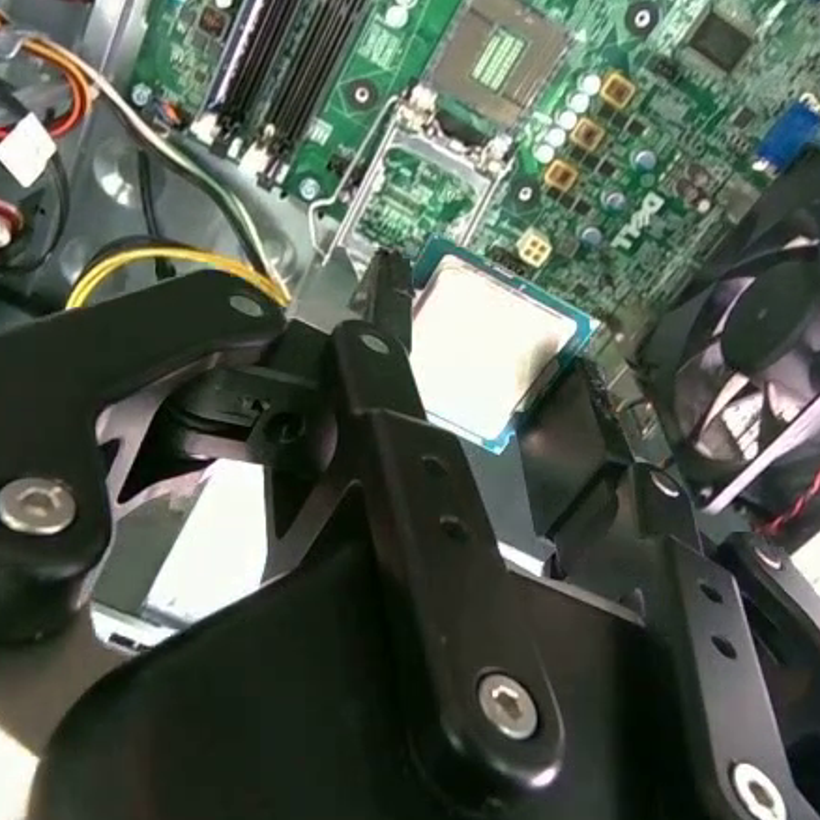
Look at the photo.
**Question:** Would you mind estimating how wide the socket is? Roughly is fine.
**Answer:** It measures about 0.04 meters.

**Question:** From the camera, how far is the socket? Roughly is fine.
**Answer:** Close to 0.27 meters.

